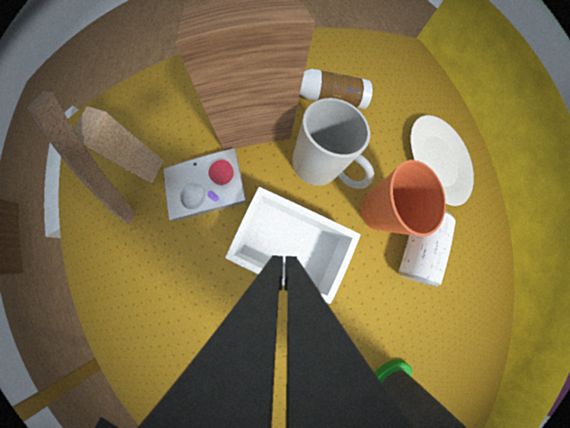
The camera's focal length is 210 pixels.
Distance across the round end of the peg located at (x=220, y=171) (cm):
3.5cm
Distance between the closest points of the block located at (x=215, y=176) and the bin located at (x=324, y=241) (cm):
1.5cm
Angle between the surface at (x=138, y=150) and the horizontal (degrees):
90°
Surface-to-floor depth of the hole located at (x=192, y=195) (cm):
1.3cm
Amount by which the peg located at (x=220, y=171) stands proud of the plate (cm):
1.0cm
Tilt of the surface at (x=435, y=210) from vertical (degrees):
7°
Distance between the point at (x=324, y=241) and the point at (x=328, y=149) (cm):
14.4cm
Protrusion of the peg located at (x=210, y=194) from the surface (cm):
2.5cm
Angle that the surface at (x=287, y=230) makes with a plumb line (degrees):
90°
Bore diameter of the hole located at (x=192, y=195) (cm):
4.0cm
